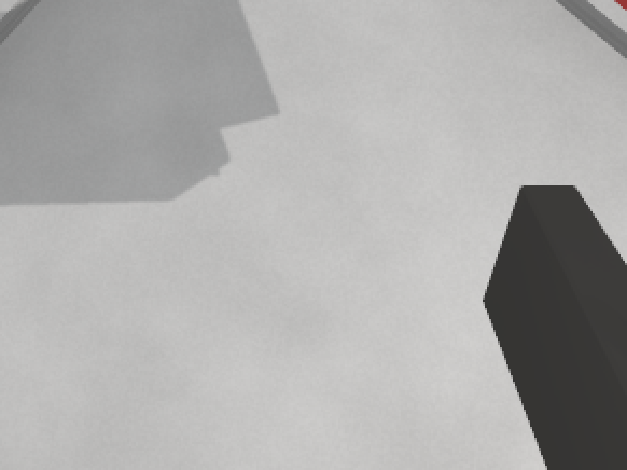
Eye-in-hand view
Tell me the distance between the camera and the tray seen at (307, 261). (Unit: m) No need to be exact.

0.18 m.

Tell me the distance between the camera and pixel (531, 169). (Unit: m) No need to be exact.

0.18 m.

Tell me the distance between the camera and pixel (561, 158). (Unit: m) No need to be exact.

0.18 m.

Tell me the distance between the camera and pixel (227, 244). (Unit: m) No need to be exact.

0.18 m.

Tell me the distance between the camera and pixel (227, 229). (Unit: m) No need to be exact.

0.18 m.

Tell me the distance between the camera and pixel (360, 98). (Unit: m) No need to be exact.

0.18 m.

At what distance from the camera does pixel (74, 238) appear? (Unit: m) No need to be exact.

0.18 m.

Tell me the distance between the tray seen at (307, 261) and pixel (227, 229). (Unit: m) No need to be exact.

0.02 m.

